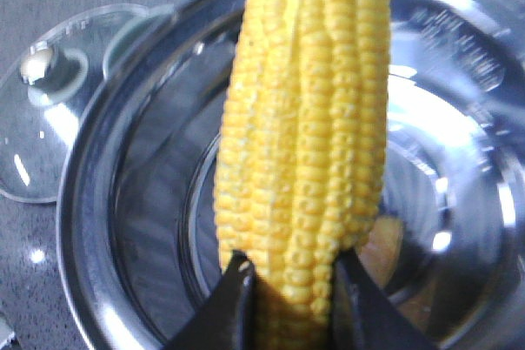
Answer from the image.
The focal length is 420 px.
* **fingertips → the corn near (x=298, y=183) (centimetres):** 3.4
